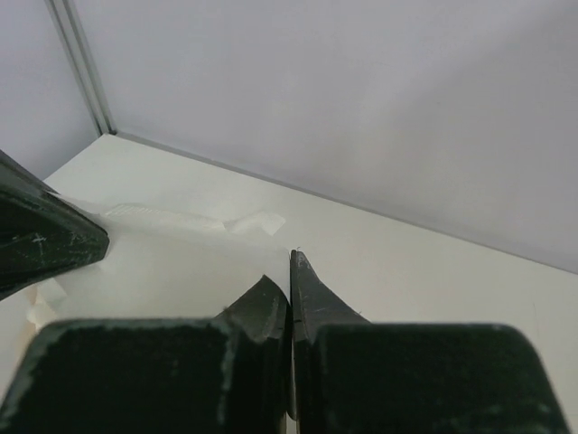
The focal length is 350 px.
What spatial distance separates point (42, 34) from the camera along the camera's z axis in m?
0.606

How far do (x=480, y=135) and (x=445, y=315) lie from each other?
0.268 meters

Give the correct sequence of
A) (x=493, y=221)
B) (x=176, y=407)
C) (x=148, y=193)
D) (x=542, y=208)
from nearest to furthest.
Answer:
(x=176, y=407) → (x=542, y=208) → (x=493, y=221) → (x=148, y=193)

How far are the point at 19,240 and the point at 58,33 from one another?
2.313ft

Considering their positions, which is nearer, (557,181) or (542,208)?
(557,181)

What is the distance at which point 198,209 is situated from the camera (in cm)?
63.5

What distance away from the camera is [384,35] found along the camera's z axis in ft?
1.526

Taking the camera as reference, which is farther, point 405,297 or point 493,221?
point 493,221

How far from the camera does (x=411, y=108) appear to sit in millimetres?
519

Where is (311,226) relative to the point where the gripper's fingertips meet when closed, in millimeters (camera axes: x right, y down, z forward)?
(33, -3, 475)

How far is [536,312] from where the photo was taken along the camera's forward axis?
535 millimetres

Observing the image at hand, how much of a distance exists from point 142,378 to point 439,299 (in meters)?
0.572

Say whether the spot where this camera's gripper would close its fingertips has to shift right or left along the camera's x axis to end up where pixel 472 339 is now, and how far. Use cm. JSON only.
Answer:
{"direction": "right", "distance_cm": 1.8}

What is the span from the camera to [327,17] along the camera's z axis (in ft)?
1.559

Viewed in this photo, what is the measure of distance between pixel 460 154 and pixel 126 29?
59.2cm

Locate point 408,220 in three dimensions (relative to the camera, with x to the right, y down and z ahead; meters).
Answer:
(0.218, 0.002, 0.665)

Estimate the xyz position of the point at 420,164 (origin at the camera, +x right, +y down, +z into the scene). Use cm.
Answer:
(20.8, -9.0, 57.7)

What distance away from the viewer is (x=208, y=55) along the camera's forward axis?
580mm

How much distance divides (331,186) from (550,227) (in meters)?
0.369

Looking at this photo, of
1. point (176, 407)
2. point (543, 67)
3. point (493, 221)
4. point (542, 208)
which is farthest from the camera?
point (493, 221)

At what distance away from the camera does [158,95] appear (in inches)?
26.69

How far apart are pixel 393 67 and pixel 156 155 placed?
0.494 metres

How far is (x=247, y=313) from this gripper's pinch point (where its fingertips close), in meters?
0.067

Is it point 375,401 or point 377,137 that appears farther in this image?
point 377,137

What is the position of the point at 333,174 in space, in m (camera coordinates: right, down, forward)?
(0.075, -0.083, 0.656)

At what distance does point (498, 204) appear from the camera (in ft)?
1.883

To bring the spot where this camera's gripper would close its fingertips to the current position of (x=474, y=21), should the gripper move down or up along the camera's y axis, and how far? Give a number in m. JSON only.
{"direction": "up", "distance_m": 0.254}
